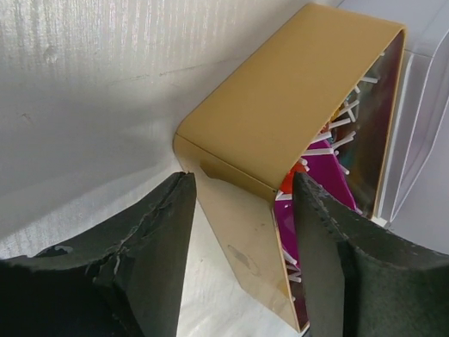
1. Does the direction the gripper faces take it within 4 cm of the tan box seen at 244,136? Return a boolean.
true
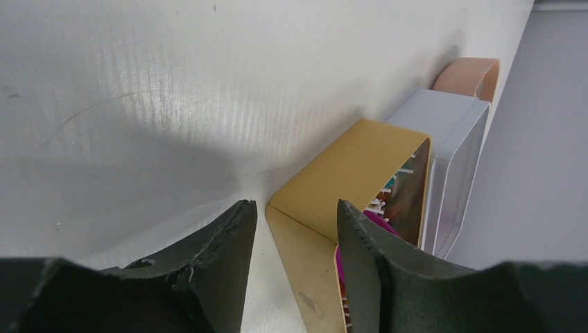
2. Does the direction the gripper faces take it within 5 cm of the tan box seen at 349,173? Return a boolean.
true
